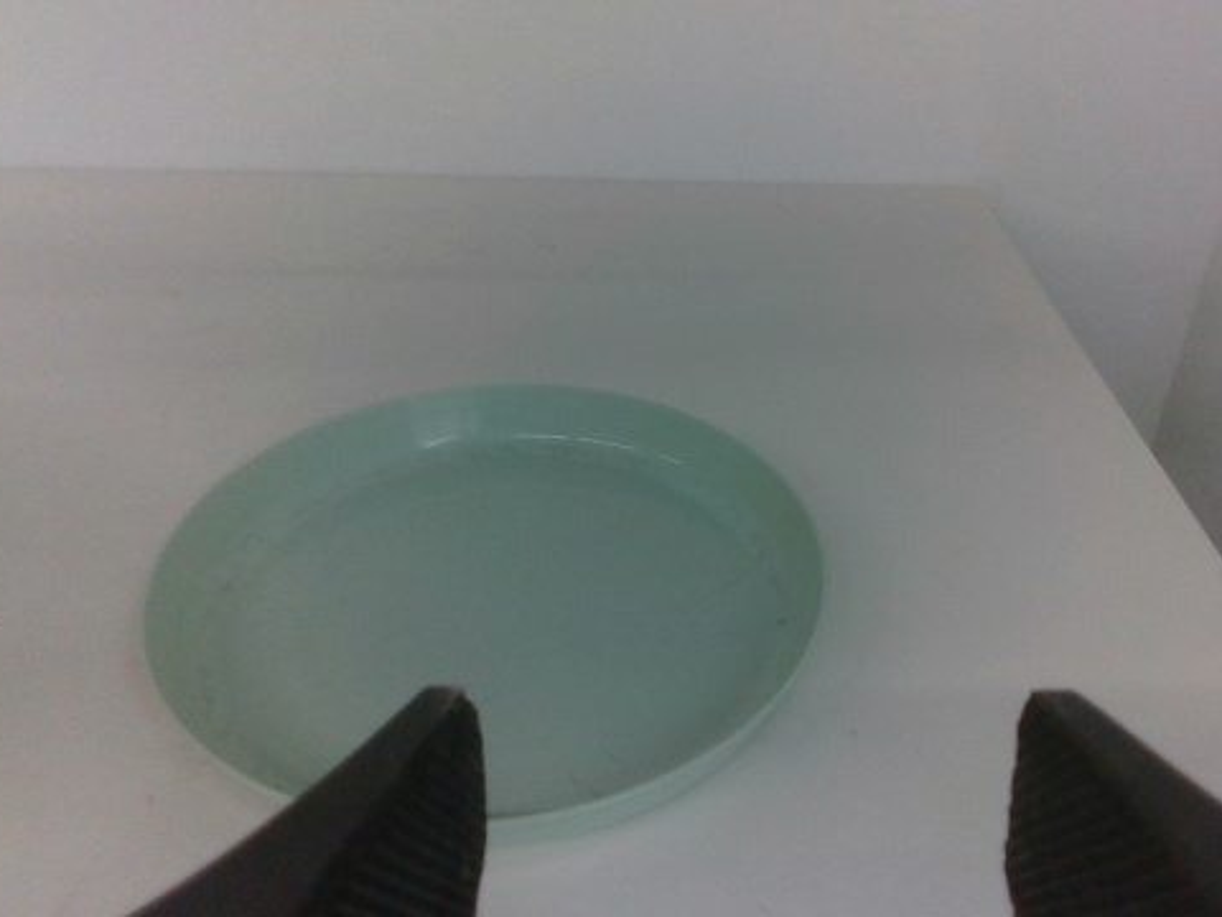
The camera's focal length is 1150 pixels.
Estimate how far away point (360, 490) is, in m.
0.382
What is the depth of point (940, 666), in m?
0.320
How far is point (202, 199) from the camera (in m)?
0.583
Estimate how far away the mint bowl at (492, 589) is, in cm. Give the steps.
Real size ≈ 18.8 cm
Edges: (146, 602), (821, 602)
Size in pixels = 821 - 146 = 675 px
Distance = focal length * real size / size in pixels = 1150 * 18.8 / 675 = 32.0 cm
